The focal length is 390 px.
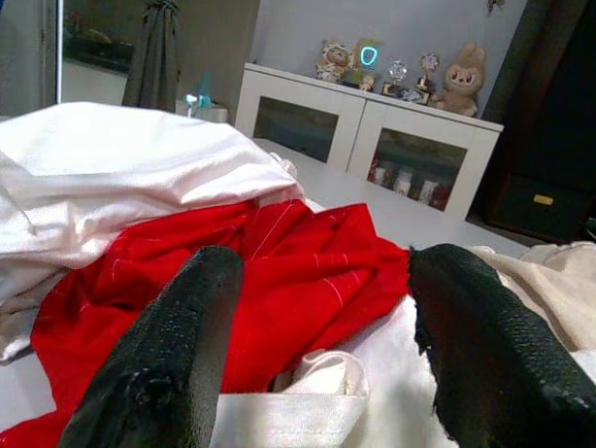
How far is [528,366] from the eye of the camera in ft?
0.20

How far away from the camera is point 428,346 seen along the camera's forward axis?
94 millimetres

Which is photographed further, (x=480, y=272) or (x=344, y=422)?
(x=344, y=422)

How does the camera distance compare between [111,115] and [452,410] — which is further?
[111,115]

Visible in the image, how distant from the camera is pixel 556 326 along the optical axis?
0.28 meters

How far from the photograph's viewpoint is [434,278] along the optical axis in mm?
90

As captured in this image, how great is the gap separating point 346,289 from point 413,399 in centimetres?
6.6

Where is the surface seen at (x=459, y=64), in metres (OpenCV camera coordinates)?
(0.519, -0.512, 1.251)

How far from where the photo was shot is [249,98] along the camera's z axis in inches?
45.27

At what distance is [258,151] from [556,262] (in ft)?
0.96

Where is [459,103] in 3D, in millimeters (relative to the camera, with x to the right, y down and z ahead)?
(525, -391, 1267)

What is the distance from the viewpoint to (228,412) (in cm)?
13.7

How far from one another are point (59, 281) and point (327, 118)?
976 millimetres

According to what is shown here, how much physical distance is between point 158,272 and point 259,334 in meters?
0.09

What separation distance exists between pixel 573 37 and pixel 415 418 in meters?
1.16

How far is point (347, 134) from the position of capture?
3.645 ft

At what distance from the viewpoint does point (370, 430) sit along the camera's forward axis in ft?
0.45

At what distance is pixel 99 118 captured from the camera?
0.31 meters

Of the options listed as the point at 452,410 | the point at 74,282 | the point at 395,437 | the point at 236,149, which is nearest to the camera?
the point at 452,410

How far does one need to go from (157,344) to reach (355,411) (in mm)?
105

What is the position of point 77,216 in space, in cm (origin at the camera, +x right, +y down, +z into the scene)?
(-13.2, -0.5, 23.1)

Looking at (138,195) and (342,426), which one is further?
(138,195)

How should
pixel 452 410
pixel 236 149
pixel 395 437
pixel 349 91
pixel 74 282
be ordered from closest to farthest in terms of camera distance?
pixel 452 410
pixel 395 437
pixel 74 282
pixel 236 149
pixel 349 91
